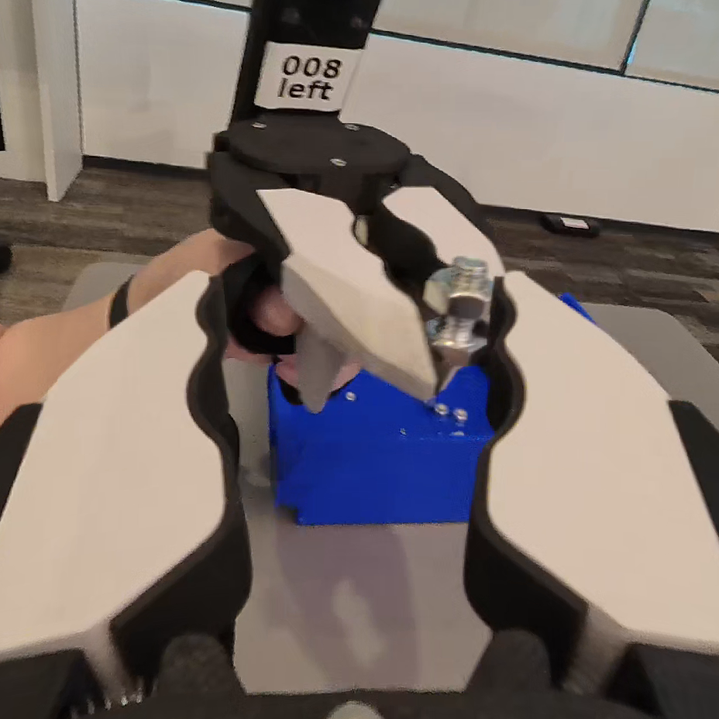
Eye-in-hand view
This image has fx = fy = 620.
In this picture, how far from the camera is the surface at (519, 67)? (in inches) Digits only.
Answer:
107.8
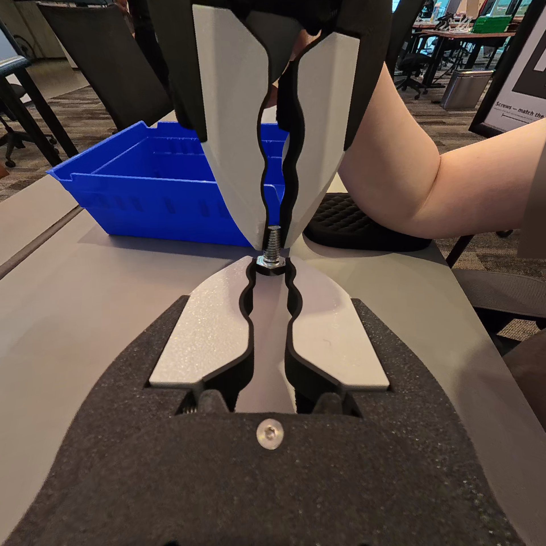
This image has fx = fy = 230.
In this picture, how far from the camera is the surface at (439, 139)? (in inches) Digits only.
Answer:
97.6
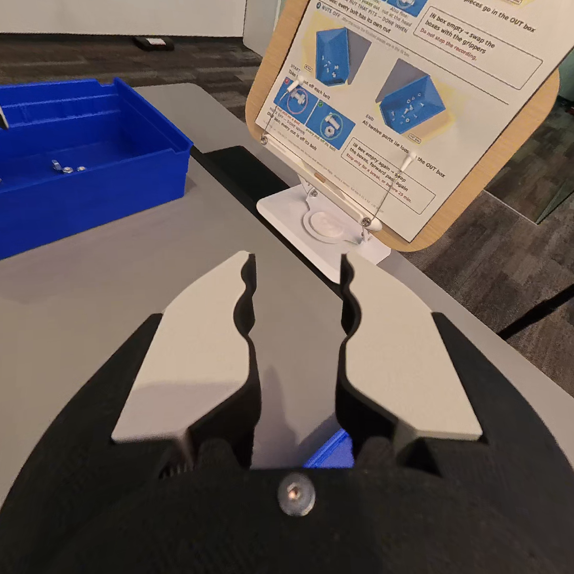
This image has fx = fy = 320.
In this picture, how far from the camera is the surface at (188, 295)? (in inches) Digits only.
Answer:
4.1
